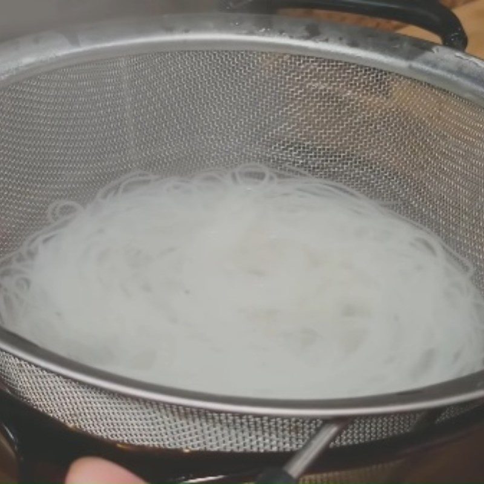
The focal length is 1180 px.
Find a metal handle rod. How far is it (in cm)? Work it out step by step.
Location: (314, 447)
Opposite edges: (288, 473), (343, 418)
Size in pixels = √((343 − 288)² + (473 − 418)²) = 78 px
Physical size ≈ 3.0 cm
Distance = focal length × physical size / size in pixels = 1180 × 3.0 / 78 = 45.4 cm
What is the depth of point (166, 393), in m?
0.461
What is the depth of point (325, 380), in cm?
56.8
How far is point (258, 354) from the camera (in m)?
0.580
